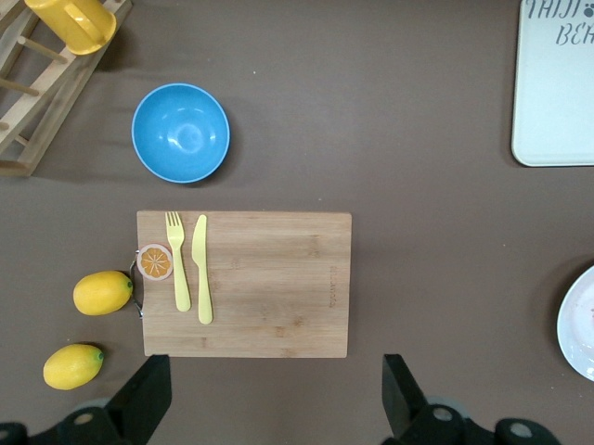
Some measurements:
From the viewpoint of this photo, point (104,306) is 52.8 centimetres away.
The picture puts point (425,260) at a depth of 57.5 centimetres.
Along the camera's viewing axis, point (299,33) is 52.7 centimetres out.
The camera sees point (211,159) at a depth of 52.8 centimetres.
